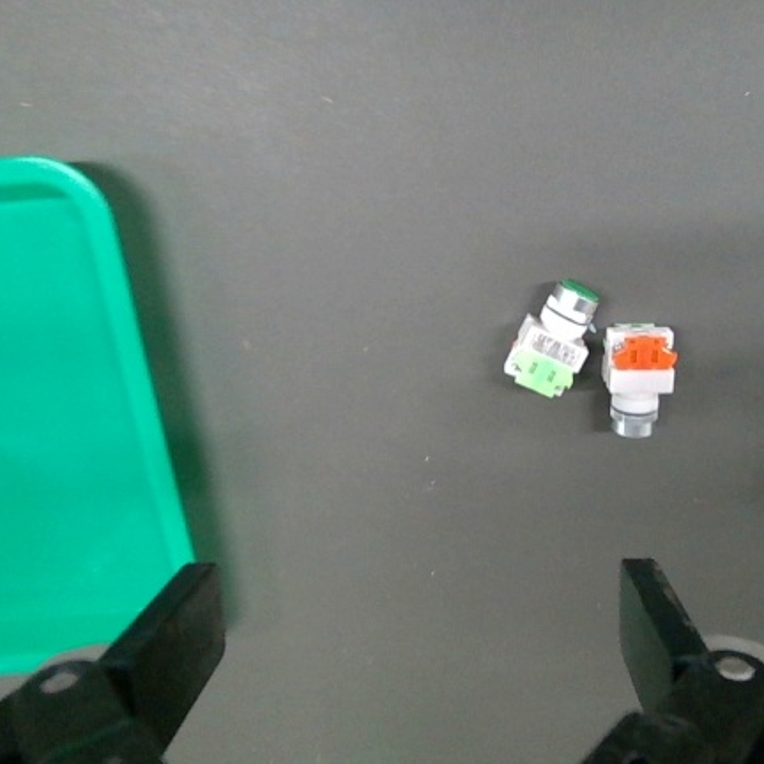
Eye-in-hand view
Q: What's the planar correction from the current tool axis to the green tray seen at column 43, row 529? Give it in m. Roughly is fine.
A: 0.28 left; 0.09 down
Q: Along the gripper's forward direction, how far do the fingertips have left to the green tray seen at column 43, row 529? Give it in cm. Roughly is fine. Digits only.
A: 29
